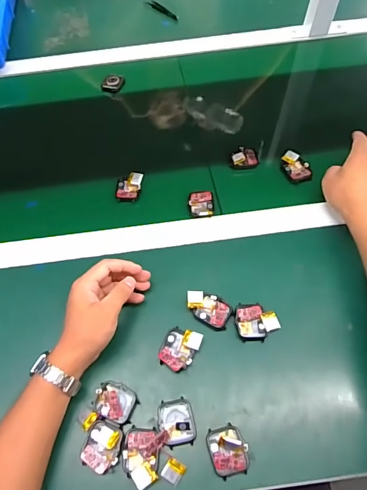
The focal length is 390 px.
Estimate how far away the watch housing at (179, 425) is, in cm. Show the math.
Endpoints: (181, 396), (181, 445)
Physical size ≈ 5.4 cm
Size in pixels = 445 - 396 = 49 px
Depth = focal length * physical size / size in pixels = 390 * 5.4 / 49 = 43.0 cm
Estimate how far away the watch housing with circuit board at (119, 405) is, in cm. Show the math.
Endpoints: (95, 391), (132, 411)
Physical size ≈ 4.9 cm
Size in pixels = sqrt((132 - 95)^2 + (411 - 391)^2) = 42 px
Depth = focal length * physical size / size in pixels = 390 * 4.9 / 42 = 45.5 cm
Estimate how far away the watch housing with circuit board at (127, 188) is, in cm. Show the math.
Endpoints: (131, 172), (131, 201)
Physical size ≈ 4.6 cm
Size in pixels = 201 - 172 = 29 px
Depth = focal length * physical size / size in pixels = 390 * 4.6 / 29 = 61.9 cm
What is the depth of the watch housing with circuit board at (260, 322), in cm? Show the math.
Endpoints: (234, 322), (280, 322)
Physical size ≈ 5.6 cm
Size in pixels = 280 - 234 = 46 px
Depth = focal length * physical size / size in pixels = 390 * 5.6 / 46 = 47.5 cm
